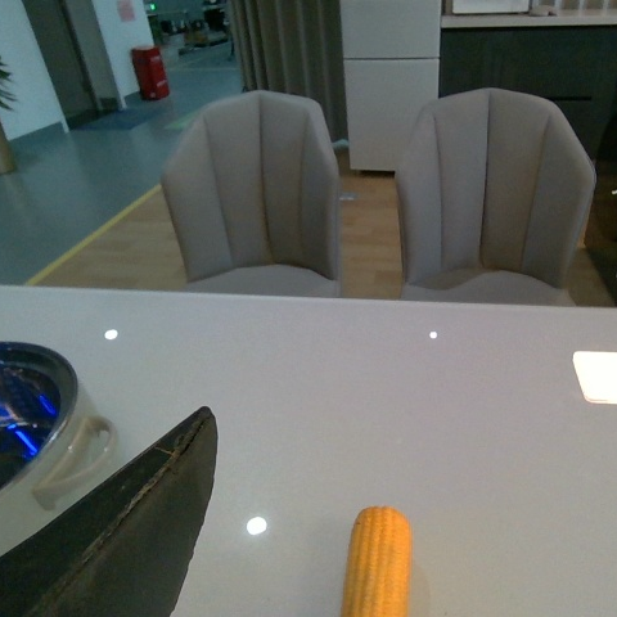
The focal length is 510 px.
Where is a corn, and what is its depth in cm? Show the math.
Position in the image: (378, 559)
Edge pixels: (347, 560), (411, 565)
Apparent span = √((411 − 347)² + (565 − 560)²) = 64 px
Actual span ≈ 4.9 cm
Distance from the camera = focal length × actual span ÷ apparent span = 510 × 4.9 ÷ 64 = 39.0 cm
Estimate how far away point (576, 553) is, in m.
0.44
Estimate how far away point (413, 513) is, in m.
0.48
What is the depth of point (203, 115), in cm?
115.7
